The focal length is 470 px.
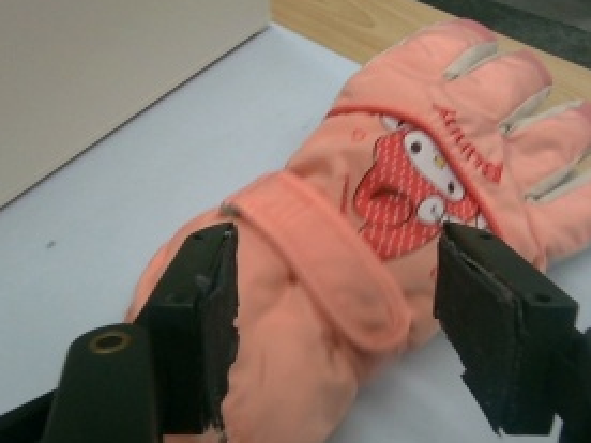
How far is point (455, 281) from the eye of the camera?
0.093 meters

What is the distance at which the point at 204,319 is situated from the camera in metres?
0.074

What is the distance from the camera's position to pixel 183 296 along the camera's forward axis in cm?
7.3

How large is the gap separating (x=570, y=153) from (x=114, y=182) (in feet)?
0.652

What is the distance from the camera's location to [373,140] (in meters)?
0.165

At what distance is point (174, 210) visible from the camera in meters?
0.212

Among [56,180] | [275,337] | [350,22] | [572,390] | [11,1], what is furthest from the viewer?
[350,22]

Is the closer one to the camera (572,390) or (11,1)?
(572,390)

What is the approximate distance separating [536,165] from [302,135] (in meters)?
0.107

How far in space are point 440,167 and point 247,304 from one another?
0.082 metres

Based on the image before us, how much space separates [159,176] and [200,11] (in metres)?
0.094

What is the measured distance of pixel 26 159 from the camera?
218mm

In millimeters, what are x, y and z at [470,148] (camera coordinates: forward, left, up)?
(165, -62, 26)

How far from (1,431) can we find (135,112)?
0.693ft

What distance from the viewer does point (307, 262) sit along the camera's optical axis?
13.5 centimetres

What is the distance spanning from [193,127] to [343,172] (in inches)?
4.42

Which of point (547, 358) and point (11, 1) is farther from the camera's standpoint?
point (11, 1)

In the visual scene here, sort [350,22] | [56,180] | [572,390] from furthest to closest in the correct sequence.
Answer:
[350,22], [56,180], [572,390]

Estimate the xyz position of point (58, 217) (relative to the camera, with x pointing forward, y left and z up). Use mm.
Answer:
(215, 109, 2)

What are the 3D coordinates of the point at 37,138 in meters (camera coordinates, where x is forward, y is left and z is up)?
(0.217, 0.120, 0.039)

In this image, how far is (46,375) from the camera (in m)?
0.172

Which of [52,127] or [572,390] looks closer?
[572,390]

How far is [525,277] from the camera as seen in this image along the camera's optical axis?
0.257ft
